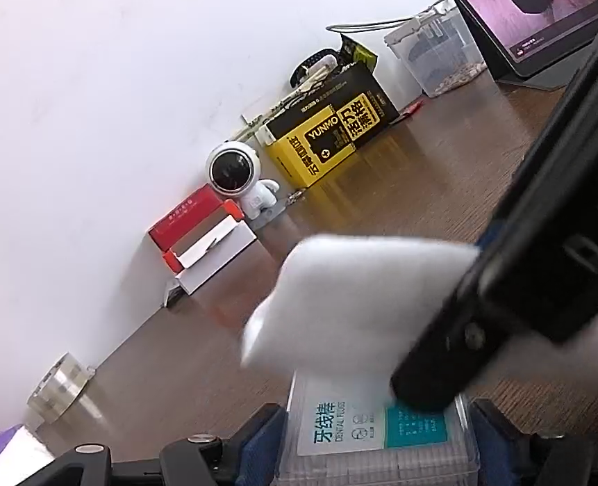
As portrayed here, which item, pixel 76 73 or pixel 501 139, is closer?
pixel 501 139

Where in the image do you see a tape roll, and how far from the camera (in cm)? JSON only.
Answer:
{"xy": [63, 386], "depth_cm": 60.1}

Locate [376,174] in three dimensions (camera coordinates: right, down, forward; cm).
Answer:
(7.8, -7.0, 52.4)

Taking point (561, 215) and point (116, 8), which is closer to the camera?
point (561, 215)

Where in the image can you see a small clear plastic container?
(376,473)

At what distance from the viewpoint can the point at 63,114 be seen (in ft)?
2.22

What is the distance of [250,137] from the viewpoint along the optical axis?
728 millimetres

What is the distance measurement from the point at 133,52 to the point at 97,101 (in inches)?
3.45

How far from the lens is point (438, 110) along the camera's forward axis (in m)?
0.61

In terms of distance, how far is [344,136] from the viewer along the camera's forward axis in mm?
721

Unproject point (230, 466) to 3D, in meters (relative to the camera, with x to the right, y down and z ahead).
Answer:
(-0.015, 0.045, 0.098)

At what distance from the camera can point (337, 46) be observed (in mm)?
787

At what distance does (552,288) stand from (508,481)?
4.0 centimetres

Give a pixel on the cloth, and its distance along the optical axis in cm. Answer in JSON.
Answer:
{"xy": [358, 309], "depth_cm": 10.9}

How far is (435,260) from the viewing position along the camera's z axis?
10.4 cm

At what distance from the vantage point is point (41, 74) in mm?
665

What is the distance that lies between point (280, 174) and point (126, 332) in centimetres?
31.4

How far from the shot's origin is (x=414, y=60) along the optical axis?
70.4 centimetres

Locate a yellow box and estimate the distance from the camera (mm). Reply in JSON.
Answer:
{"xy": [330, 135], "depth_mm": 716}

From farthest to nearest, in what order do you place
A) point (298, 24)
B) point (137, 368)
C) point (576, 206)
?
point (298, 24) > point (137, 368) > point (576, 206)
